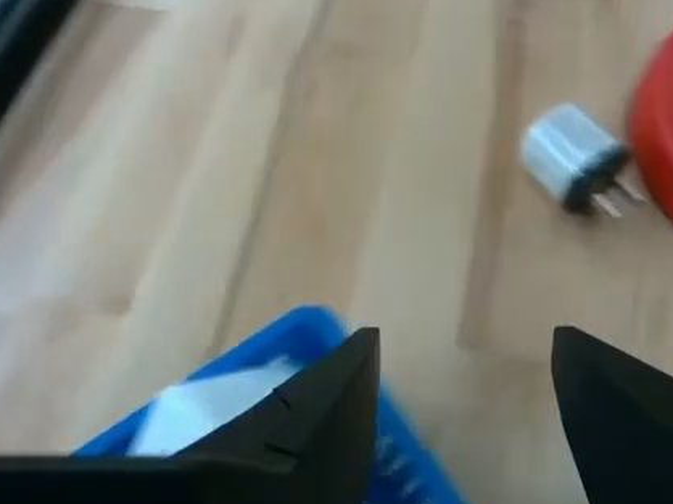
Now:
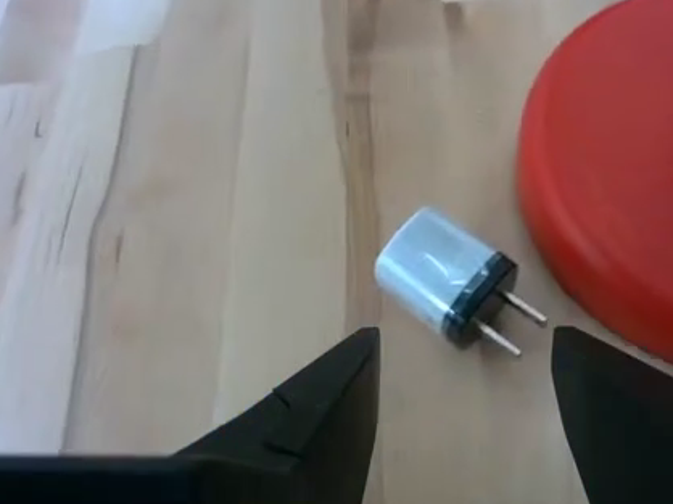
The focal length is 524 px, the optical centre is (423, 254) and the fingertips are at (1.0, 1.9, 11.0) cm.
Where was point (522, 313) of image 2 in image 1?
[623, 192]
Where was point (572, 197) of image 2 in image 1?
out of view
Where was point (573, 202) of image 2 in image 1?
out of view
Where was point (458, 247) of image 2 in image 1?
[587, 134]
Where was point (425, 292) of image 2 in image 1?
[558, 157]
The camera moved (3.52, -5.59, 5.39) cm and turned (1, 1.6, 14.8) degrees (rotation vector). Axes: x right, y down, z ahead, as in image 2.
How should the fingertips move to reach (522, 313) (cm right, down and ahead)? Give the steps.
Same point in image 1: (623, 192)
Lens distortion: small
Corrected for the turn = (623, 192) rotated by (-1, -1.6, -14.8) degrees = (585, 155)
Parallax in y = 155 - 313 = -158 px
Pixels from centre = 155 - 254 = -99 px
Depth = (focal length * move down - pixels from centre * move ahead) / parallax = (524 * (-5.59) - (-99) * 5.39) / (-158) = (-2929.16 - (-533.61)) / (-158) = -2395.55 / (-158) = 15.2 cm
Right of the camera = (x - centre x) * depth / focal length = (522 - 423) * 15.2 / 524 = 2.9 cm
Down from the camera = (y - centre y) * depth / focal length = (313 - 254) * 15.2 / 524 = 1.7 cm
Offset = (right, down, depth) - fingertips = (2.9, 1.7, 15.2) - (1.0, 1.9, 11.0) = (1.9, -0.2, 4.2) cm
Between the fingers? no
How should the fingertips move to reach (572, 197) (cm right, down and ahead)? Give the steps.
Same point in image 1: out of view, so can't triangulate
Estimated depth ~ 15.6 cm
Right of the camera = (x - centre x) * depth / focal length = (572 - 423) * 15.6 / 524 = 4.4 cm
Down from the camera = (y - centre y) * depth / focal length = (197 - 254) * 15.6 / 524 = -1.7 cm
Offset = (right, down, depth) - fingertips = (4.4, -1.7, 15.6) - (1.0, 1.9, 11.0) = (3.4, -3.6, 4.6) cm
Between the fingers? no
